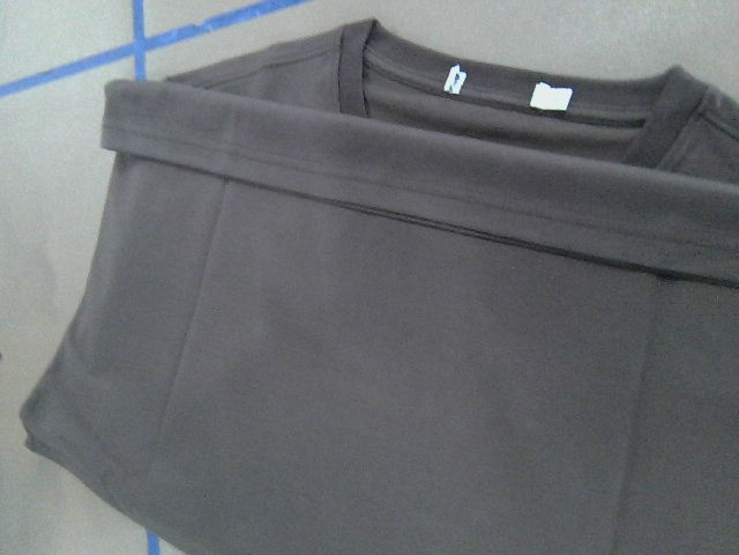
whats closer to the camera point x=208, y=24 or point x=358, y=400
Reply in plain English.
It looks like point x=358, y=400 is nearer.
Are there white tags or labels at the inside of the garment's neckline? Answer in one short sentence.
Yes, there are white tags at the inside of the neckline.
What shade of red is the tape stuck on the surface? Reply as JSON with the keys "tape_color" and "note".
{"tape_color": "blue", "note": "The tape on the surface is blue, not red."}
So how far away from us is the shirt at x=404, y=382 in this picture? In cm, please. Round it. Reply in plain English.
I'd estimate 30 centimeters.
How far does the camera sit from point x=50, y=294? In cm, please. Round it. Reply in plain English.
Somewhere near 41 centimeters.
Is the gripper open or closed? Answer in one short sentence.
I can't tell, because no part of the gripper is visible in the photo.
